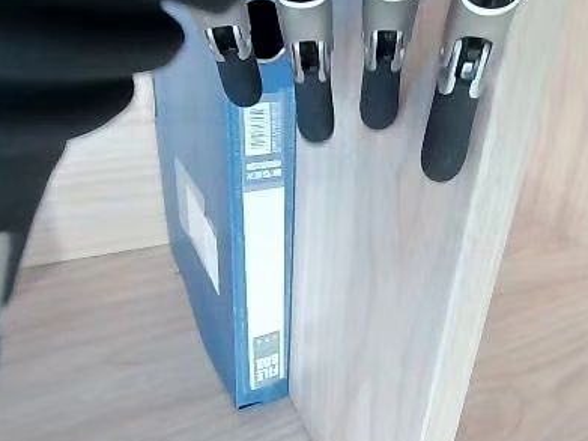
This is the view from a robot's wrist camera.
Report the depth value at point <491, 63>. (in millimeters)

101 mm

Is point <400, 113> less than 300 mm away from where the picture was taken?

yep

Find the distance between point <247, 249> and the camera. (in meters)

0.234 m

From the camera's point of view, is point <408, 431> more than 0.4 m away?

nope

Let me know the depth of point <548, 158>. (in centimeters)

53.7 cm

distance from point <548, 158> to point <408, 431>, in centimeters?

46.6 cm

